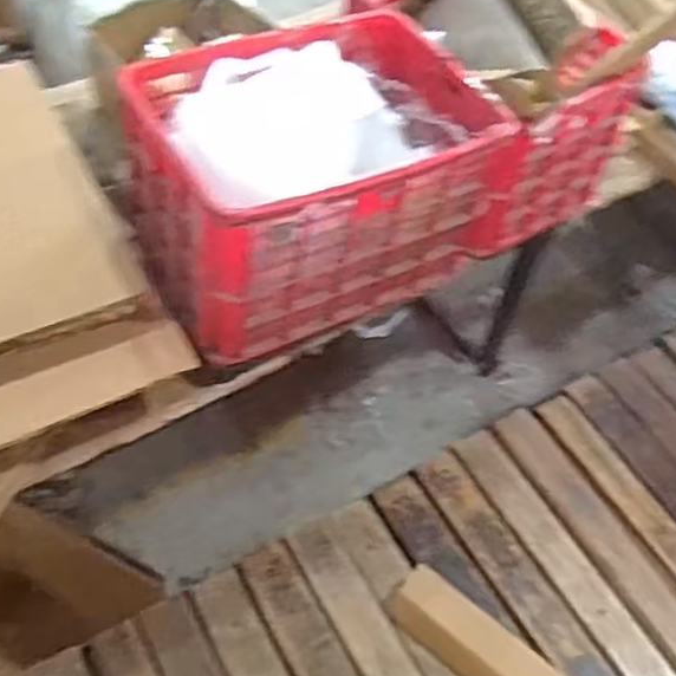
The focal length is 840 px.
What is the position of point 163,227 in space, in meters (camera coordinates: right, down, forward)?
(-0.315, -0.200, 1.504)

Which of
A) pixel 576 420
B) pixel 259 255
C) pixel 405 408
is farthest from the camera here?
pixel 405 408

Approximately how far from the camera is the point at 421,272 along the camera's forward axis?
1.698 metres

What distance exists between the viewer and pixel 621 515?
5.691 ft

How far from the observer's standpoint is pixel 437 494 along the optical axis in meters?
1.721

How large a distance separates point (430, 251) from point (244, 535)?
1067 millimetres

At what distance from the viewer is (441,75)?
1.582m

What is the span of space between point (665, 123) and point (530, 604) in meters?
1.283

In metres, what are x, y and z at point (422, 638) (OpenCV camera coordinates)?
(0.155, 0.552, 1.558)

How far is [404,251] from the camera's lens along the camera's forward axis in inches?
63.13

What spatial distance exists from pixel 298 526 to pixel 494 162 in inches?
31.55

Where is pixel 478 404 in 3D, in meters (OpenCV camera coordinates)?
(0.436, 0.207, 2.619)

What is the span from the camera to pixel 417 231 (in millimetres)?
1577

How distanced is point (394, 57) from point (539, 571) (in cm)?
103.1

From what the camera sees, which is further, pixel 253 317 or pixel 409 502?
pixel 409 502

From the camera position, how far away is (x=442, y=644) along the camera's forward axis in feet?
5.095

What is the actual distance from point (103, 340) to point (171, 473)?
95.1cm

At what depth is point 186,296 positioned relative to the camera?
1.575 meters

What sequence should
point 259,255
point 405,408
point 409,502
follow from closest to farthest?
point 259,255 < point 409,502 < point 405,408

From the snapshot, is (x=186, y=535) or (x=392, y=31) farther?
(x=186, y=535)

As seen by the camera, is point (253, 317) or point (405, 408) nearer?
point (253, 317)

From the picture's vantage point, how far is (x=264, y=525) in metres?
2.325

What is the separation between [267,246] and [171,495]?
42.91 inches
